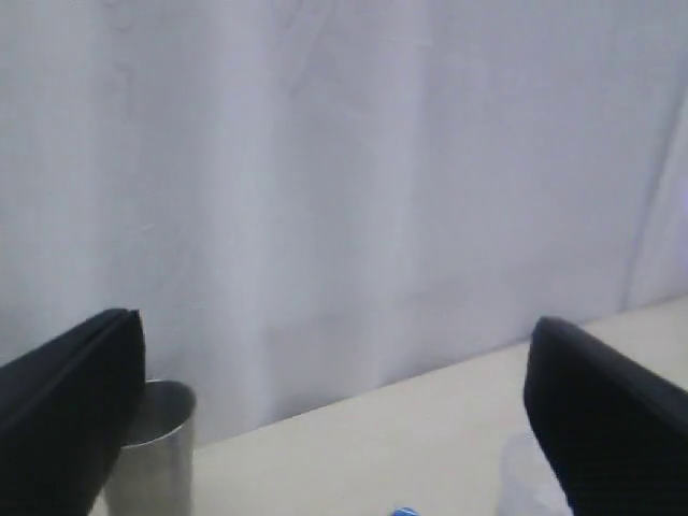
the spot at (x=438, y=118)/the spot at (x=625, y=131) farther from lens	the spot at (x=625, y=131)
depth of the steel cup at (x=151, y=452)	16.6in
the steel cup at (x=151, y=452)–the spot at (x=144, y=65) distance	13.0in
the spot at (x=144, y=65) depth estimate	18.9in
